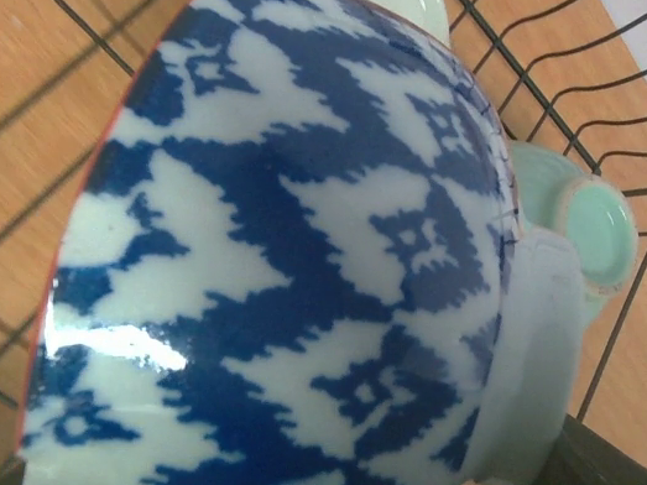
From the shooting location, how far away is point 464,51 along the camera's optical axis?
286mm

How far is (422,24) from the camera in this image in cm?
18.3

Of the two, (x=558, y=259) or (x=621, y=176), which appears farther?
(x=621, y=176)

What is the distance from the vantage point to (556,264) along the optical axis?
72 mm

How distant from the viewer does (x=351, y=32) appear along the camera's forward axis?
0.06 metres

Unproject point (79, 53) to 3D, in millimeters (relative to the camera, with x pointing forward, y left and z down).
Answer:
(194, 99, -76)

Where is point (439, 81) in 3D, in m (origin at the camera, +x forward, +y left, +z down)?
(0.067, -0.016, -0.022)

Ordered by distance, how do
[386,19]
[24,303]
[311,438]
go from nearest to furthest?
[311,438] → [386,19] → [24,303]

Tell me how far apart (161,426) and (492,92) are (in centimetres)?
29.7

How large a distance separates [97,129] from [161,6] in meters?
0.06

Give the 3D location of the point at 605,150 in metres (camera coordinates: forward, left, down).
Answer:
(0.343, -0.201, -0.066)

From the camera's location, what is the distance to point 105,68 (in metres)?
0.20

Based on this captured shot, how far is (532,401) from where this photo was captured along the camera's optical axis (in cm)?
6.7

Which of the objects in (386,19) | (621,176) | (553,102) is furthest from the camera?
(621,176)

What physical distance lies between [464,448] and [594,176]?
183 mm

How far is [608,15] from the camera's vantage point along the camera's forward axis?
353mm

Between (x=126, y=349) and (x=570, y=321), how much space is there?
5.9cm

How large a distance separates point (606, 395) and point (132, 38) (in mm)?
357

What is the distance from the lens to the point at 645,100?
1.207ft

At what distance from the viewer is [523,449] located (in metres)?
0.07

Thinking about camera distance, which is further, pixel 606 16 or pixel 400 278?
pixel 606 16

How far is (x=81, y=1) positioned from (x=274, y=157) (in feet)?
0.64

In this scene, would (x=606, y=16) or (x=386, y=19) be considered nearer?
(x=386, y=19)
